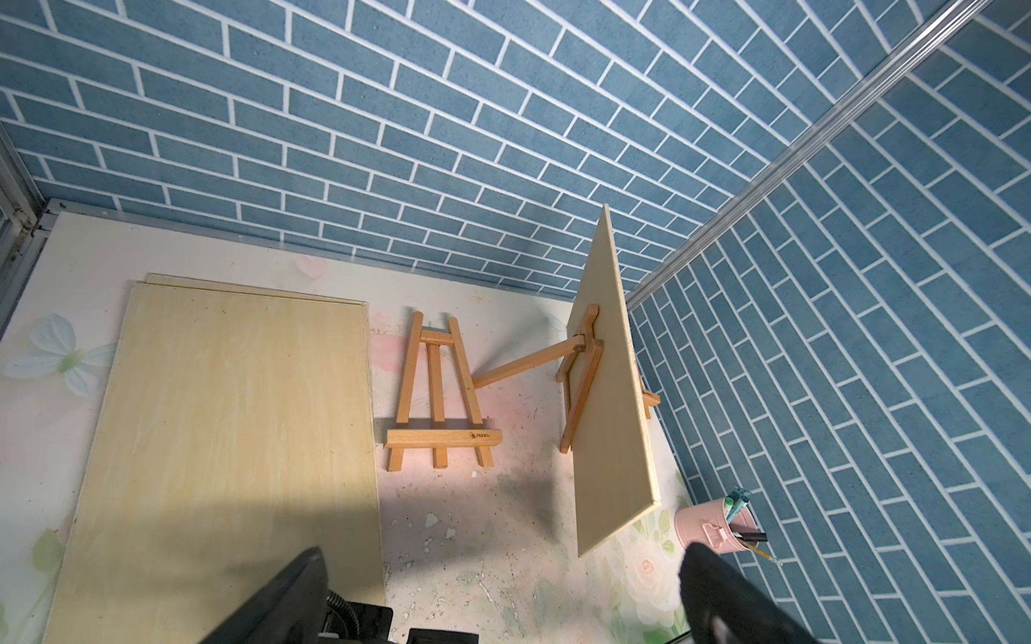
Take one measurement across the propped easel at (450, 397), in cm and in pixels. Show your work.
Physical size ~ 23.0 cm
Opposite edges: (438, 468), (461, 335)
Size in pixels = sqrt((461 - 438)**2 + (468 - 335)**2) = 135 px
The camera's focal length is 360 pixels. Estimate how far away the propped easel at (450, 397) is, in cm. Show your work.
Depth = focal length * physical size / size in pixels = 360 * 23.0 / 135 = 61.3 cm
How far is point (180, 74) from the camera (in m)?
0.442
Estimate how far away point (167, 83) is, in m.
0.446
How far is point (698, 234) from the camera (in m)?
0.913
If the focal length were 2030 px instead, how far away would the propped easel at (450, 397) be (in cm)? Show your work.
Depth = focal length * physical size / size in pixels = 2030 * 23.0 / 135 = 345.9 cm
